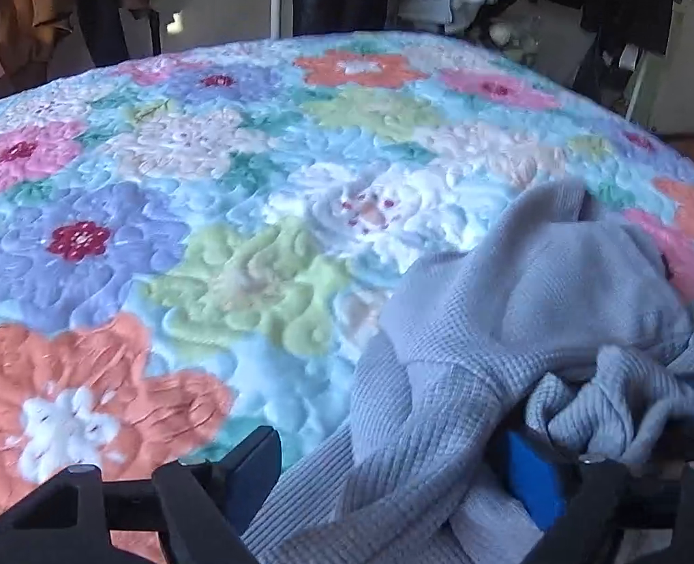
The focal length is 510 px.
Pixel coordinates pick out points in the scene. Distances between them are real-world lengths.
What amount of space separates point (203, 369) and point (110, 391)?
0.050 metres

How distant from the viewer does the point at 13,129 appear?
1.583ft

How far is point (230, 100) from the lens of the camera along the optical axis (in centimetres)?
53.0

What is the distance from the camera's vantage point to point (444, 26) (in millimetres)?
1160

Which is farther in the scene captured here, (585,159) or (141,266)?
(585,159)

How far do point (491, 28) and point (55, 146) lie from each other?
128.6 centimetres

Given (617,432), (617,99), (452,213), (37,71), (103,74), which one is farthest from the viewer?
(617,99)

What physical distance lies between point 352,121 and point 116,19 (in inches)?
26.23

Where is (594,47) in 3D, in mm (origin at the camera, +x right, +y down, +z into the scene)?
(914, -915, 1626)

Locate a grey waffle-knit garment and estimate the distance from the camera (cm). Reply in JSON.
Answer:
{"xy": [475, 332], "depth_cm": 17.6}

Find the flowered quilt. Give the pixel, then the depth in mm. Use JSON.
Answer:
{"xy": [121, 251], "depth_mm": 319}

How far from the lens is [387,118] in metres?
0.498

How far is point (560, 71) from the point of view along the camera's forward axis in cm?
163.8

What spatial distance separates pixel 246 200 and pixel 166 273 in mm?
95

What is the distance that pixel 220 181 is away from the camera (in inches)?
15.41

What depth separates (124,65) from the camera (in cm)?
64.7

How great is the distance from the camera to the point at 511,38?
1.358 m

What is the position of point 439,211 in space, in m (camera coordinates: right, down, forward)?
(0.068, -0.053, 0.373)

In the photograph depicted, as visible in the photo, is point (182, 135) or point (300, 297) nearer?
point (300, 297)
